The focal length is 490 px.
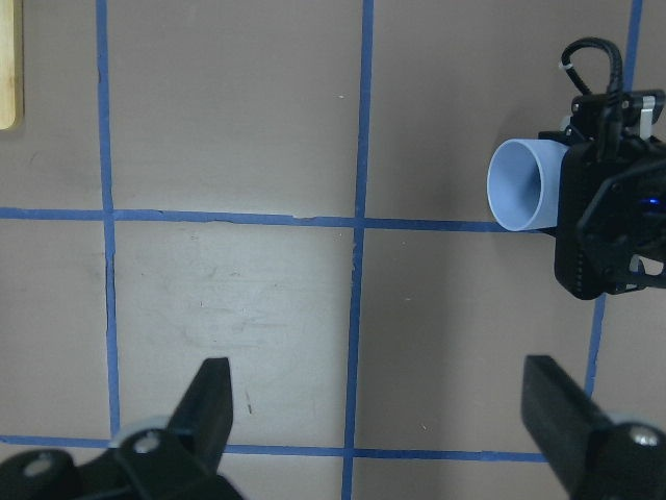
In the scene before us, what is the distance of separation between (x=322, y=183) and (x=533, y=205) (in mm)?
188

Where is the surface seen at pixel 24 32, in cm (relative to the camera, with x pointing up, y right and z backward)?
(19.4, -28.5, -43.6)

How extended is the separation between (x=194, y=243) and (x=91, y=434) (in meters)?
0.23

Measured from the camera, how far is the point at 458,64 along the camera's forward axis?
441 millimetres

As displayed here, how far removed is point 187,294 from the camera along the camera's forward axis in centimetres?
47.4

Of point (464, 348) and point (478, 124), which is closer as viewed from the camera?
point (478, 124)

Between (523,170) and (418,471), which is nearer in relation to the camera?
(523,170)

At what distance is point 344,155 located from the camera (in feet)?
1.49

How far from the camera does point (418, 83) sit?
44.4 cm

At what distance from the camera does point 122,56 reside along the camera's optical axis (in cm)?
43.9

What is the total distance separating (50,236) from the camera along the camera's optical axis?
0.47 metres

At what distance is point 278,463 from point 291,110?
13.88 inches

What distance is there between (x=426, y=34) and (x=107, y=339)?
0.42 metres

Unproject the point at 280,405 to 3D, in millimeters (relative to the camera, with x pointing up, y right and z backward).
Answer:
(-159, -62, -493)

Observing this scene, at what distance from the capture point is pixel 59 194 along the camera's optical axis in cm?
45.9

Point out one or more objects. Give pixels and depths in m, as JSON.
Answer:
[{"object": "cup", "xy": [524, 184], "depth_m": 0.423}]

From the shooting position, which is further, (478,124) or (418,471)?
(418,471)

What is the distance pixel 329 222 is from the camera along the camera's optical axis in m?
0.46
